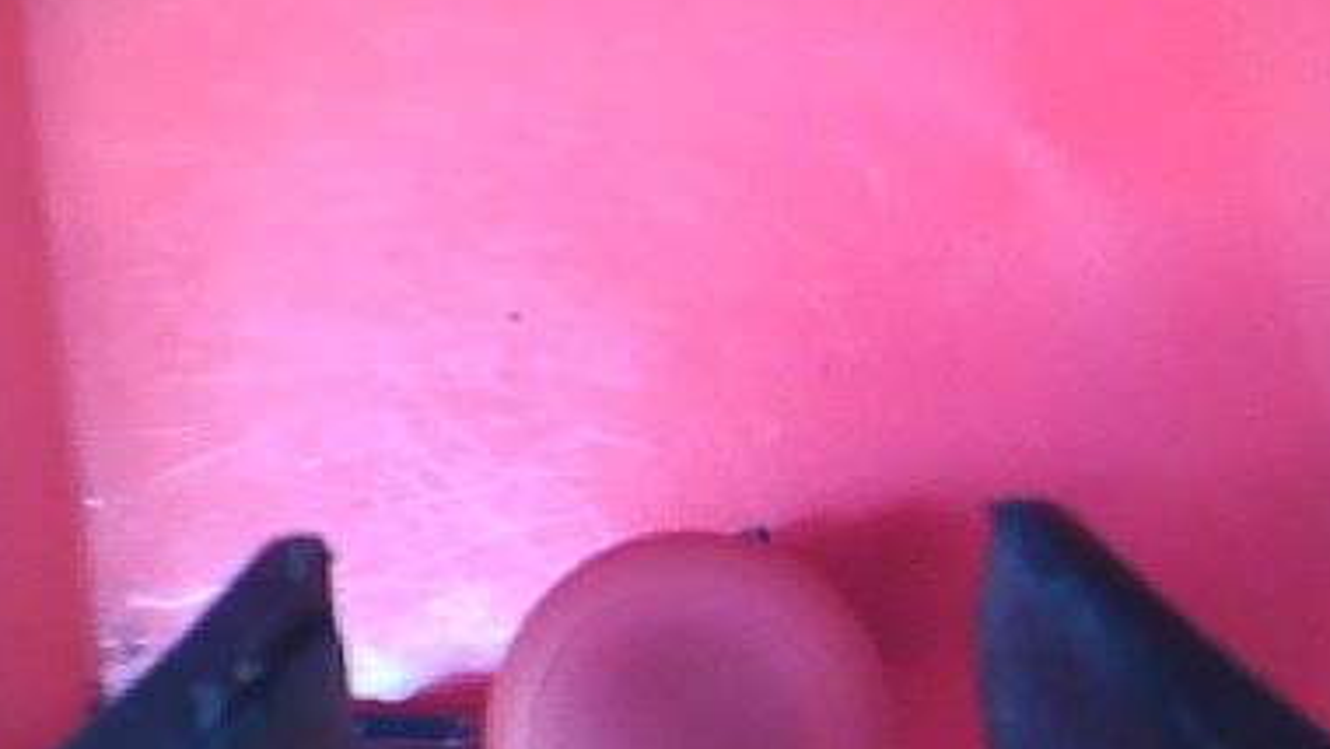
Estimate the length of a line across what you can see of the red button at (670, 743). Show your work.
Actual span ≈ 3.8 cm
Edges: (484, 743), (887, 743)
Apparent span = 887 - 484 = 403 px
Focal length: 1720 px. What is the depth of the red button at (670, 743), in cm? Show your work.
Distance from the camera = focal length × actual span / apparent span = 1720 × 3.8 / 403 = 16.2 cm
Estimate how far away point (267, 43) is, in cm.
25.9
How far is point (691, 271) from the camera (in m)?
0.247
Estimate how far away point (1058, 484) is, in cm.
23.7
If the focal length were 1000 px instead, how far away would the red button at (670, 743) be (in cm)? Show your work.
Distance from the camera = focal length × actual span / apparent span = 1000 × 3.8 / 403 = 9.4 cm
